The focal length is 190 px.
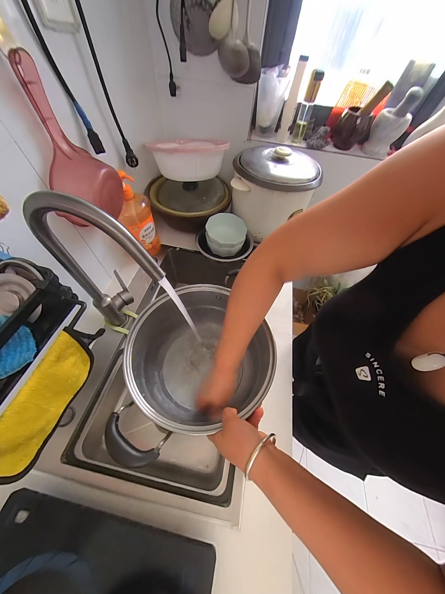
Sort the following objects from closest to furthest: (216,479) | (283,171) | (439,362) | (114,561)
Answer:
(439,362)
(114,561)
(216,479)
(283,171)

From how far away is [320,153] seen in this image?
2.369 feet

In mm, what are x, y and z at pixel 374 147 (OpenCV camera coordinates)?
(575, -564, 710)

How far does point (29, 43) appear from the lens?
0.309m

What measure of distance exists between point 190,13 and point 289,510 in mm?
1033

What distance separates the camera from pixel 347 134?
2.313 ft

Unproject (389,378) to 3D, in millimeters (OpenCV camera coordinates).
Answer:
(185, 89, 207)

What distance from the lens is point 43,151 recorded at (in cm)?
34.9

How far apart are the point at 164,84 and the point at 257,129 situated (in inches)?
13.94

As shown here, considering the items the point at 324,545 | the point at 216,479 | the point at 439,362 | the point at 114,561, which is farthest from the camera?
the point at 216,479

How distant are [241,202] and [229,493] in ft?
2.628

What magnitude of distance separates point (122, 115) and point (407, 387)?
3.629 feet

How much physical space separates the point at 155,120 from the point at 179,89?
147mm

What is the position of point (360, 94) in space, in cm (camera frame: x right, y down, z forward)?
(51.2, -75.0, 69.8)

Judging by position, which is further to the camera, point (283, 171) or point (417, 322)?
point (283, 171)

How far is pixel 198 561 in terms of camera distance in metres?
0.350

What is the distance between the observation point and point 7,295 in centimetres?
28.8

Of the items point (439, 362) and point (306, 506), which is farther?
point (306, 506)

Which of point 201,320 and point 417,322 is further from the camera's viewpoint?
point 201,320

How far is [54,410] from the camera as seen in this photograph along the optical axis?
0.967 ft

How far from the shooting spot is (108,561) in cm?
31.2

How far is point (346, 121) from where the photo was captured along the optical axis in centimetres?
68.4

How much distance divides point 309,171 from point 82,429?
97.2cm
